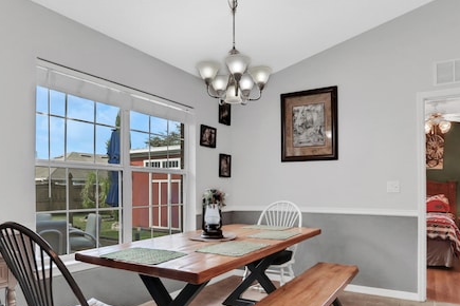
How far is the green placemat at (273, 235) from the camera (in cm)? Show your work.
Edges: (248, 236), (298, 234)
Real size ≈ 39.9 cm
Size in pixels = √((298 − 248)² + (236 − 234)²) = 50 px
Focal length ≈ 340 px
Distance from the camera = focal length × real size ÷ size in pixels = 340 × 39.9 ÷ 50 = 271.3 cm
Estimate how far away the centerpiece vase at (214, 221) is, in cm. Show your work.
Edges: (211, 202), (212, 239)
Real size ≈ 27.8 cm
Size in pixels = √((212 − 211)² + (239 − 202)²) = 37 px
Distance from the camera = focal length × real size ÷ size in pixels = 340 × 27.8 ÷ 37 = 255.5 cm
